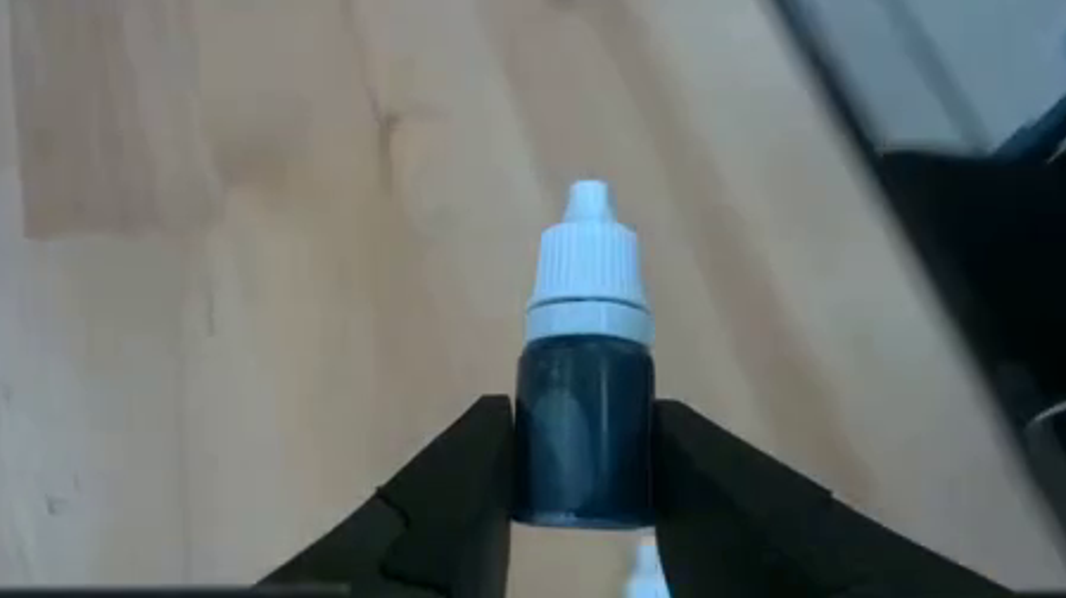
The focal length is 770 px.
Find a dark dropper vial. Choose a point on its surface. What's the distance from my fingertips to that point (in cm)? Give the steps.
Where the fingertips would meet: pixel (581, 430), depth ~ 11.0 cm
Dark dropper vial: pixel (585, 395), depth ~ 9.7 cm
Ahead = object depth - fingertip depth = 9.7 - 11.0 = -1.3 cm
Right of the fingertips ~ -0.1 cm
Down from the fingertips ~ -0.7 cm
Straight-line distance = sqrt(ahead**2 + right**2 + down**2) = sqrt((-1.3)**2 + (-0.1)**2 + (-0.7)**2) = 1.5 cm
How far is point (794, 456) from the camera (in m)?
0.220
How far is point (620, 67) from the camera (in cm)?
27.1
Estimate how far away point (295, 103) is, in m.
0.215
